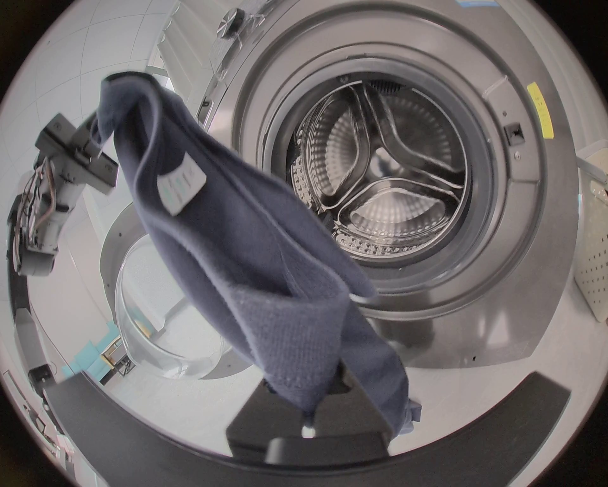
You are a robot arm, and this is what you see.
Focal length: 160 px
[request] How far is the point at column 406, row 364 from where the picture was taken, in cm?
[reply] About 31.9 cm from the camera.
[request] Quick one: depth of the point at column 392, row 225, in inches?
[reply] I'd say 17.7 in.
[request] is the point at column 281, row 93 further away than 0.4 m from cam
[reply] No
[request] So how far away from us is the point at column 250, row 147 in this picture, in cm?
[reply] It's roughly 24.6 cm from the lens.
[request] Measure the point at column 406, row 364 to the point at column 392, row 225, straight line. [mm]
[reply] It comes to 385 mm.
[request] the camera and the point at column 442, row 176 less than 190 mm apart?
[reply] No
